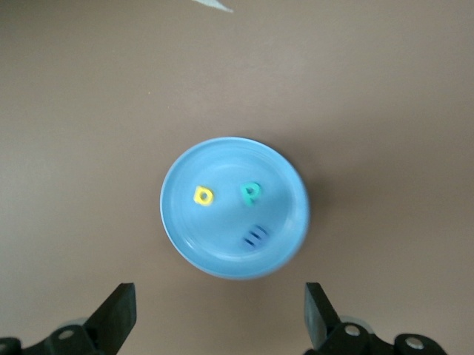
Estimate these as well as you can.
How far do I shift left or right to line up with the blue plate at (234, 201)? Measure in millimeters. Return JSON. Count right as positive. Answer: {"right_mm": 3}
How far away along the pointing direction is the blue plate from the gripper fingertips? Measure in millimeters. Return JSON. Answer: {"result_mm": 231}
